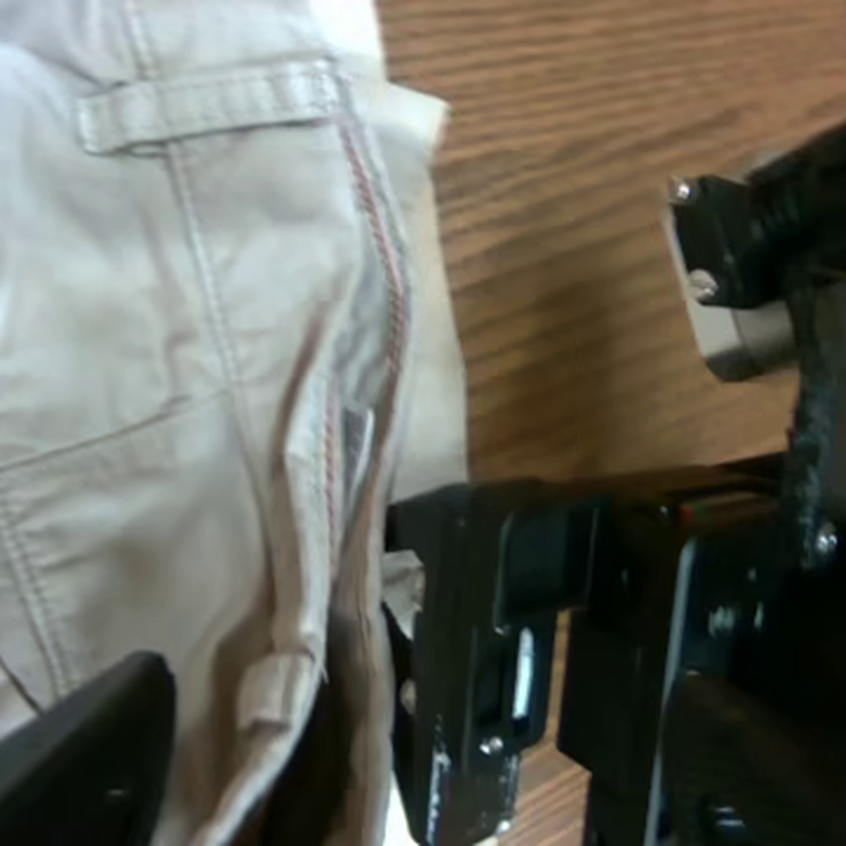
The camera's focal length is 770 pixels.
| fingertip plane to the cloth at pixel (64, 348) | 10.8 cm. |
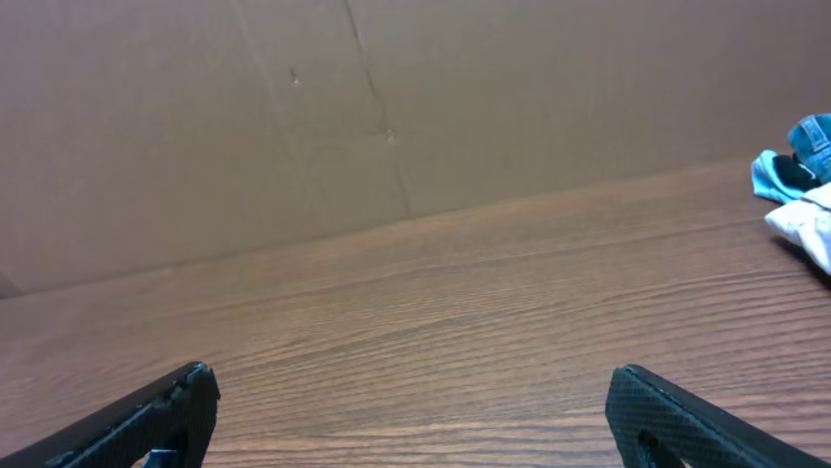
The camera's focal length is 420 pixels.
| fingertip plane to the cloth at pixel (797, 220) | 25.1 cm. |
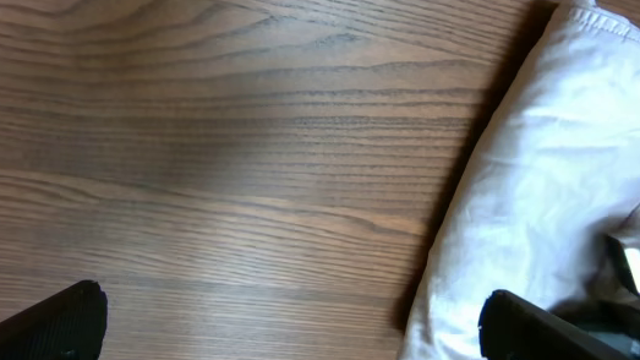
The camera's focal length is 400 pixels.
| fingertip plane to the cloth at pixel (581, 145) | 17.3 cm. |
